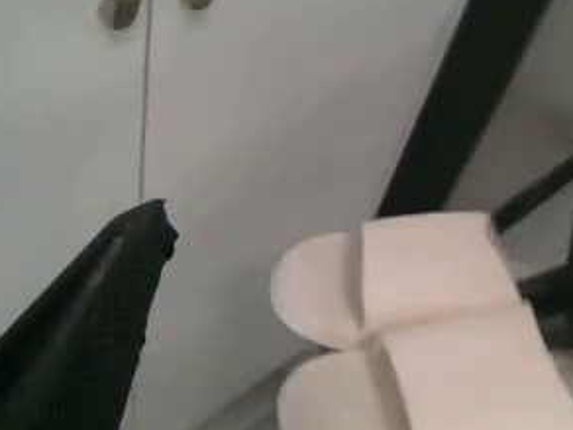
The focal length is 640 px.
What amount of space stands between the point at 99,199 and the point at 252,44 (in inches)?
3.47

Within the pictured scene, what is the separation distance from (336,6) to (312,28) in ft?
0.055

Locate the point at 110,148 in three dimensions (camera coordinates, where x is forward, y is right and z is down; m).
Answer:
(0.242, -0.063, -0.024)

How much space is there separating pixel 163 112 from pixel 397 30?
0.163 metres

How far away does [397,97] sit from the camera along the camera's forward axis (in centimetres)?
39.9

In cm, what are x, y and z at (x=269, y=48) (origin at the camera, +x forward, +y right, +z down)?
(27.9, -0.7, -7.1)

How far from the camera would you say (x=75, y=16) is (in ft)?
0.672

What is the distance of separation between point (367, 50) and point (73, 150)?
0.175m

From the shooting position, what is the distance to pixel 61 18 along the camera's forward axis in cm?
20.2

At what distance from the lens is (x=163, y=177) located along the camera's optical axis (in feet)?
0.888

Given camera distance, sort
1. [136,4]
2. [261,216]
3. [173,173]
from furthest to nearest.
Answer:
[261,216] → [173,173] → [136,4]

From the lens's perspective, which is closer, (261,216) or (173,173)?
(173,173)

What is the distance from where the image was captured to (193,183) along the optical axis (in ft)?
0.953

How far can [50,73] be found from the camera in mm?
208

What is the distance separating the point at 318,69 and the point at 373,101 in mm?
72

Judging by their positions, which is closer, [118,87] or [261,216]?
[118,87]

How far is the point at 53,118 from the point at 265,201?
0.485ft

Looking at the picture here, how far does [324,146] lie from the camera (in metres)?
0.362

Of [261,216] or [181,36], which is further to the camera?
[261,216]

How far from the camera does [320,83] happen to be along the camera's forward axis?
0.323m

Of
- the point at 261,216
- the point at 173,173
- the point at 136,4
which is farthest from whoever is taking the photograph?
the point at 261,216

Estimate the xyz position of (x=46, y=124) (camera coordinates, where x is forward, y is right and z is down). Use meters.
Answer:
(0.216, -0.077, -0.029)

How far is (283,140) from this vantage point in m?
0.326
